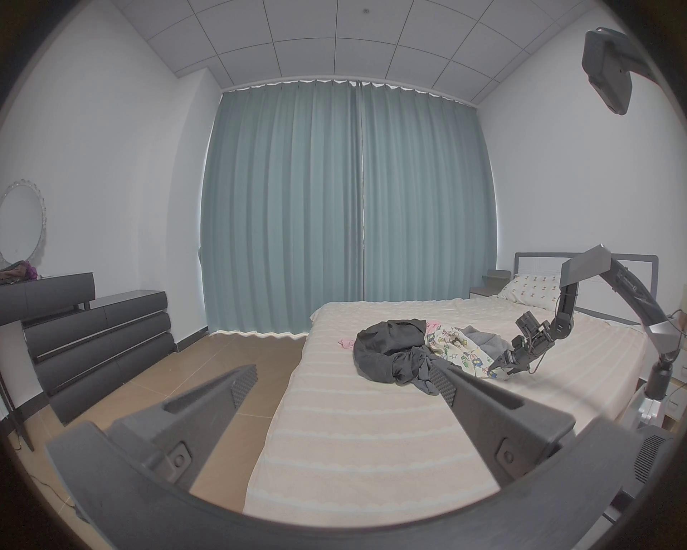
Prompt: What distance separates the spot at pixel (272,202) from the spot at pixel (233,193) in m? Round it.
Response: 0.4 metres

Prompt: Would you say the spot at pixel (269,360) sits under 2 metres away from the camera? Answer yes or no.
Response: yes

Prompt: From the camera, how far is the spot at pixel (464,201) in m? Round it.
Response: 1.8 metres

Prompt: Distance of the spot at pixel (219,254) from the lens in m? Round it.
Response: 1.7 metres

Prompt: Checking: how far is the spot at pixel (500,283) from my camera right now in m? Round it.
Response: 1.6 metres

